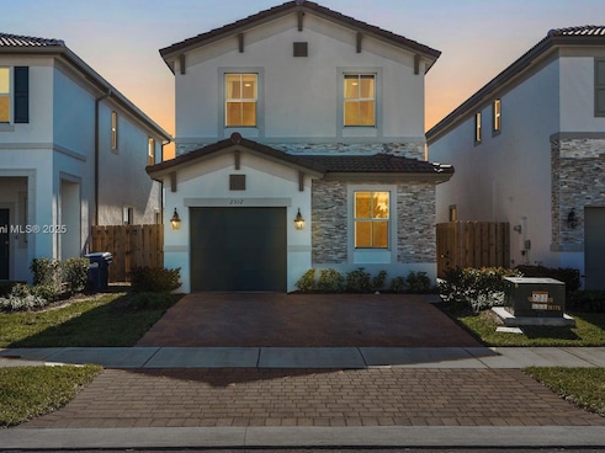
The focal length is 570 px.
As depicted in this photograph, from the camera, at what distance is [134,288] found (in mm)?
15877

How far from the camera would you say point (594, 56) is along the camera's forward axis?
1656cm

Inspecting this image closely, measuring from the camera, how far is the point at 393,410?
22.2 feet

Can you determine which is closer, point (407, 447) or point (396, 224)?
point (407, 447)

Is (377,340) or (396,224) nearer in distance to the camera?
(377,340)

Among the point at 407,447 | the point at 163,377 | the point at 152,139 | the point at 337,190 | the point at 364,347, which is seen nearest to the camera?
the point at 407,447

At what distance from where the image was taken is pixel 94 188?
20908 mm

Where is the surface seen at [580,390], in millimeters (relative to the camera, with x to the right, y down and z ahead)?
(3622, 2140, 7381)

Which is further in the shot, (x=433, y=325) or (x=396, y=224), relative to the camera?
(x=396, y=224)

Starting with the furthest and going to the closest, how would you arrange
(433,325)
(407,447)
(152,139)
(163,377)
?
(152,139)
(433,325)
(163,377)
(407,447)

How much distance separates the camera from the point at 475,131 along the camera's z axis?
2438 centimetres

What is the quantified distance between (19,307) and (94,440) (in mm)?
9315

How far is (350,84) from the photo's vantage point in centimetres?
1861

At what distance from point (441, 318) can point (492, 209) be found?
10924 mm

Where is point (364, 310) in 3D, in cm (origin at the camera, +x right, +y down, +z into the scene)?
(146, 200, 1345)

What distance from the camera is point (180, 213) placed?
53.4ft

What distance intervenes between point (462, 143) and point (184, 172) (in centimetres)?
1483

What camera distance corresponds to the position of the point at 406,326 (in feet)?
38.9

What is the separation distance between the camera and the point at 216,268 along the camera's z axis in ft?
53.3

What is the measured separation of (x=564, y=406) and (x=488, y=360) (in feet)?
7.63

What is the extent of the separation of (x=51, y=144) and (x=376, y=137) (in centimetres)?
997

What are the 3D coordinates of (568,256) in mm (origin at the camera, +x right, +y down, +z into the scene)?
(7714, 876, 16471)

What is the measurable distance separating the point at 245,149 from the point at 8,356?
859cm
